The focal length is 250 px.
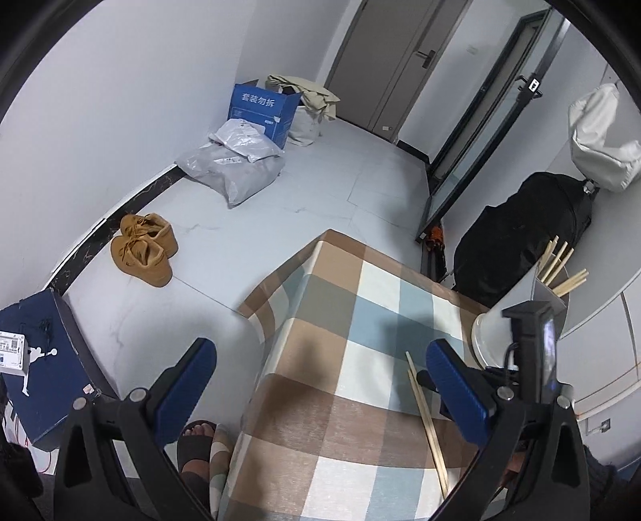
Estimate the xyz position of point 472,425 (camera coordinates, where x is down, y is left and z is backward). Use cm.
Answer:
(4.6, -4.7, -5.4)

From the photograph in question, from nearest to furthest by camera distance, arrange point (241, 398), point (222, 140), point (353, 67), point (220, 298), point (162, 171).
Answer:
point (241, 398) → point (220, 298) → point (162, 171) → point (222, 140) → point (353, 67)

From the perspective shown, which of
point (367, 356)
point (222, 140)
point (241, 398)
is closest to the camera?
point (367, 356)

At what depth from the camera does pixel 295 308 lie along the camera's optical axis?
0.777ft

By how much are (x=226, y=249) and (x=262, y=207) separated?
24.0 centimetres

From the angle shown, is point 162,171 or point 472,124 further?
point 472,124

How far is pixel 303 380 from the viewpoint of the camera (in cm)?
19.6

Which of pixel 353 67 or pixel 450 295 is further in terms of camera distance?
pixel 353 67

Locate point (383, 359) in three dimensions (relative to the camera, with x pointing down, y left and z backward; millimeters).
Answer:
(87, -67, -238)

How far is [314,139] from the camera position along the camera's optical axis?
4.289ft

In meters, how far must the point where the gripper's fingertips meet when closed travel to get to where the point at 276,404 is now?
0.088

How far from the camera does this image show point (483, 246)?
1.723ft

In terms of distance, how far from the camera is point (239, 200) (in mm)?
794

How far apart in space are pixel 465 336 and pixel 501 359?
6.7 centimetres

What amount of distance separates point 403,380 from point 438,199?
45.03 inches

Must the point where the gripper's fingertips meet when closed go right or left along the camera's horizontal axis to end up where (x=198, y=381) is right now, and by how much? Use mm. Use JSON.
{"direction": "left", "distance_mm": 52}

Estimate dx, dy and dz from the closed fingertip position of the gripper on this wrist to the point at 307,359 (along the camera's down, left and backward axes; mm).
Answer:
(40, 10, -78)

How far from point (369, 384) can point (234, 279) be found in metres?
0.527

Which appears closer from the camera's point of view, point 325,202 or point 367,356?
point 367,356

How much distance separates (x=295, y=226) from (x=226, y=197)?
0.899ft

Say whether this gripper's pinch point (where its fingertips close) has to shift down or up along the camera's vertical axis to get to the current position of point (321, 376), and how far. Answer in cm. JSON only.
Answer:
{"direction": "down", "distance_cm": 5.4}

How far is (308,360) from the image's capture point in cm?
20.9

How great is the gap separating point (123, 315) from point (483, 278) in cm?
89.2

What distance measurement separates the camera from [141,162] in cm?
56.5

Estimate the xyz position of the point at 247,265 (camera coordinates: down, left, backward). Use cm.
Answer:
(-2.5, 20.6, -69.5)

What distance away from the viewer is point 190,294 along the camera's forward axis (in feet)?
1.896

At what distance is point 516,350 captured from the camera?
0.121 m
